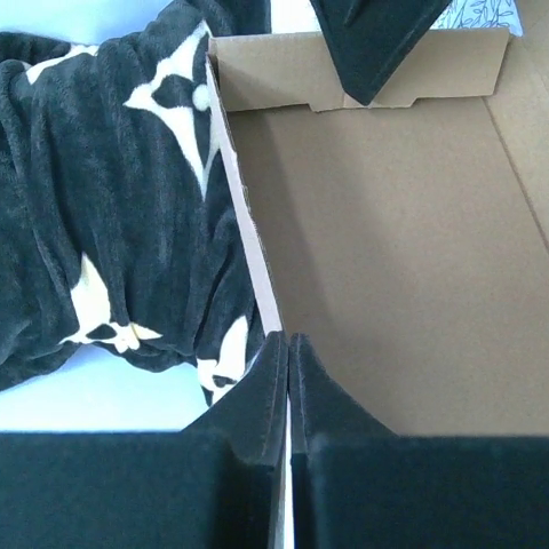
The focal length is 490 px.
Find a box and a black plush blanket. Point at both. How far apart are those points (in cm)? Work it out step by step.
Box: pixel (511, 228), depth ≈ 21.6 cm
Black plush blanket: pixel (26, 228), depth ≈ 42.4 cm
Gap across the image ≈ 33.2 cm
Depth gap = 42.4 - 21.6 = 20.8 cm
Distance = √(gap across the image² + depth gap²) = √(33.2² + 20.8²) = 39.2 cm
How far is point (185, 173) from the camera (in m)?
0.423
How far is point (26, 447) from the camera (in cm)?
3.3
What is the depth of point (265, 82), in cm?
21.6
